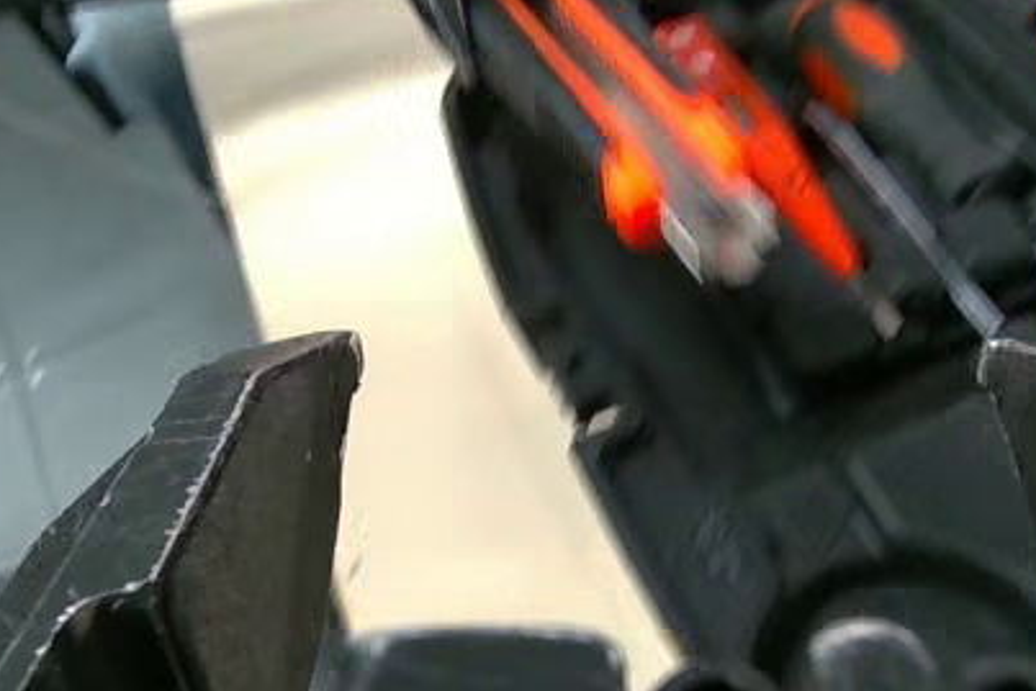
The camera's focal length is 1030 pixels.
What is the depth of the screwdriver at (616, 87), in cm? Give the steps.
Actual size ≈ 2.8 cm
Endpoints: (558, 138), (657, 52)
Size in the image = sqrt((657 - 558)^2 + (138 - 52)^2) = 131 px
Distance from the camera = focal length * actual size / size in the image = 1030 * 2.8 / 131 = 22.0 cm
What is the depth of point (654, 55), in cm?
22.1
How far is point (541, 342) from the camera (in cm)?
22.7
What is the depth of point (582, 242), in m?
0.261
